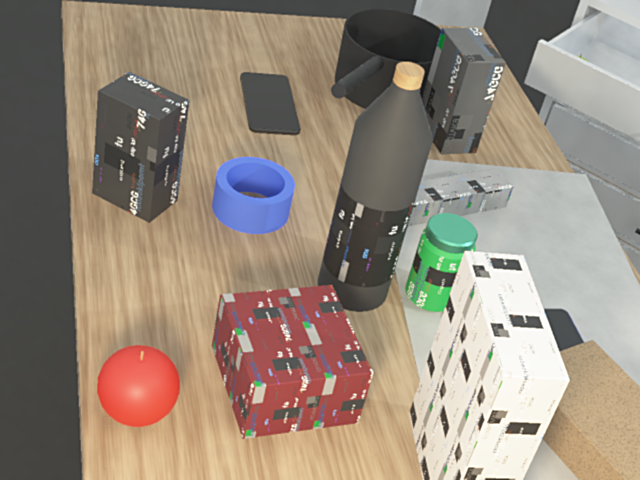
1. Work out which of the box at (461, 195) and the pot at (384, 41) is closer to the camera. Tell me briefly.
The box is nearer the lens.
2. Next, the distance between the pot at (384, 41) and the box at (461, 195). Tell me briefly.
Just about 0.41 meters.
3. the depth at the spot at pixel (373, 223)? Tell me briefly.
Roughly 1.20 meters from the viewpoint.
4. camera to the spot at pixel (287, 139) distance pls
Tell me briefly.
That's 1.54 meters.
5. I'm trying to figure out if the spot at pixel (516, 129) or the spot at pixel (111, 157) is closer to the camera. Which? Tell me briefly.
Closer: the spot at pixel (111, 157)
